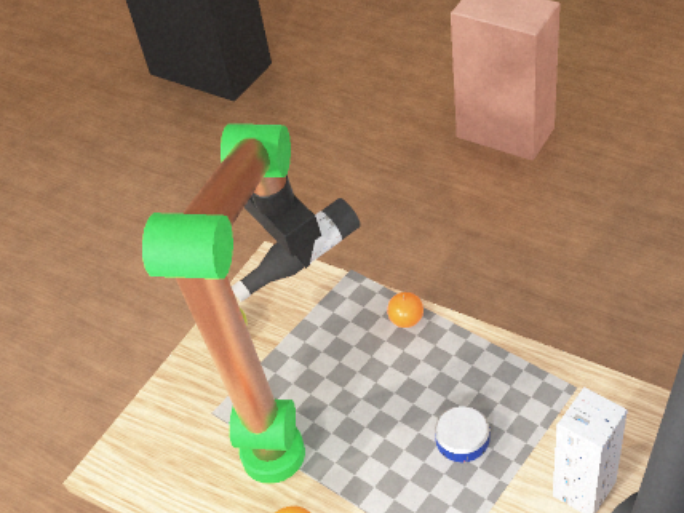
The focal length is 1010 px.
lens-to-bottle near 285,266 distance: 1.65 meters
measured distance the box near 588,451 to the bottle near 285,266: 0.58 meters
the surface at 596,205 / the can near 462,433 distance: 1.32 meters
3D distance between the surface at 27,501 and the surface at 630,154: 1.78 meters
